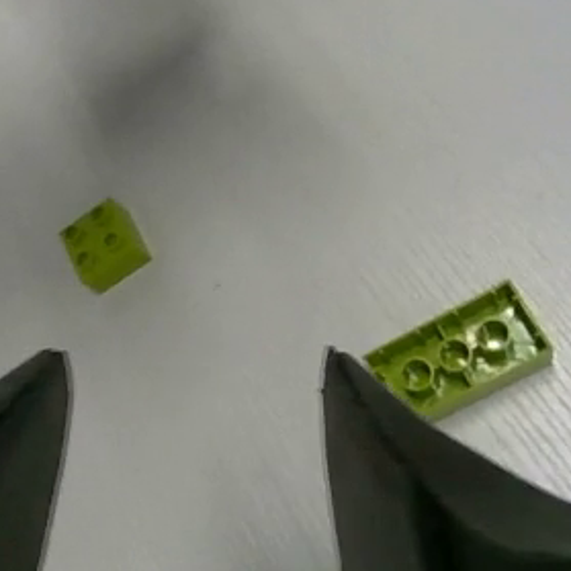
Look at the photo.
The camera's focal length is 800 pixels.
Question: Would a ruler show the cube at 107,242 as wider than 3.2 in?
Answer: no

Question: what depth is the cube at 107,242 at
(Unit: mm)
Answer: The camera is 380 mm from the cube at 107,242.

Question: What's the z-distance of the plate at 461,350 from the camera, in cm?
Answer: Maybe 31.1 cm.

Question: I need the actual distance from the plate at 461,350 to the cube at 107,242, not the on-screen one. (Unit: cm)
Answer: It's about 16.9 cm.

